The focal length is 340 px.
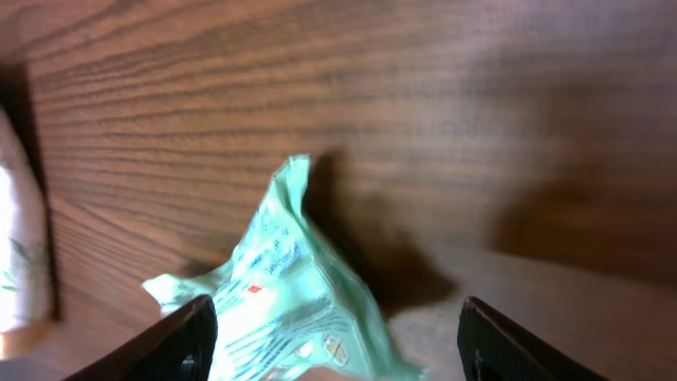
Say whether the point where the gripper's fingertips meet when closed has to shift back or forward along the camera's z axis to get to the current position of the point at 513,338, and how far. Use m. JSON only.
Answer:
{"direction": "back", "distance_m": 0.026}

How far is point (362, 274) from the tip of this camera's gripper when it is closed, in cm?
4.5

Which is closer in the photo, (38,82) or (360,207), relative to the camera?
(360,207)

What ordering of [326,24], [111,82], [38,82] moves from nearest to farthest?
1. [326,24]
2. [111,82]
3. [38,82]

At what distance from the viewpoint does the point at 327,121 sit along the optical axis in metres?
0.13

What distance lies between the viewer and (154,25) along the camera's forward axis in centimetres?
16.1

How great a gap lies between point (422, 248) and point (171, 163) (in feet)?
0.43

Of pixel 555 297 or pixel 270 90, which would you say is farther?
pixel 270 90

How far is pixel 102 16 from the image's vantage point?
0.580 feet

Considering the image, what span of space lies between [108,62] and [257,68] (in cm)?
10.1

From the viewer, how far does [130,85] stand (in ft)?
0.58

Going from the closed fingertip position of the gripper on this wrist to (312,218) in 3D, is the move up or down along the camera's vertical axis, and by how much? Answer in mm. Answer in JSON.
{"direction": "up", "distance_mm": 23}

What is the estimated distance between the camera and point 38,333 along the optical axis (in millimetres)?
267

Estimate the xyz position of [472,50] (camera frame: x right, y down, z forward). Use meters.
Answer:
(0.042, -0.042, 0.104)

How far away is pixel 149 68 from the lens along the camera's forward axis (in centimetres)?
16.9

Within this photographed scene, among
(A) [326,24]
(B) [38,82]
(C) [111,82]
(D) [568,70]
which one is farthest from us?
(B) [38,82]

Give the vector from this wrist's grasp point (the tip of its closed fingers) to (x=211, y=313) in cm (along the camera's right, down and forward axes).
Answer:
(-3.4, -0.1, -0.2)

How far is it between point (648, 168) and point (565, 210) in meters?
0.02

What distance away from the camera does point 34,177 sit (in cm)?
24.2

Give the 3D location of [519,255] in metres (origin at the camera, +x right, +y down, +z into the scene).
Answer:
(0.059, 0.021, 0.110)

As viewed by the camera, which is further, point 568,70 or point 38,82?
point 38,82

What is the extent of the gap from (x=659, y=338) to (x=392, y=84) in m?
0.11

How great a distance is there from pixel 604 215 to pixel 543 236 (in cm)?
1.7

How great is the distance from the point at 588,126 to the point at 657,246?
0.124 feet

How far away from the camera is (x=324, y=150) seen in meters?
0.13

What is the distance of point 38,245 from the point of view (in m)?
0.25

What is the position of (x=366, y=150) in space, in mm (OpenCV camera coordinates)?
(11, -14, 126)
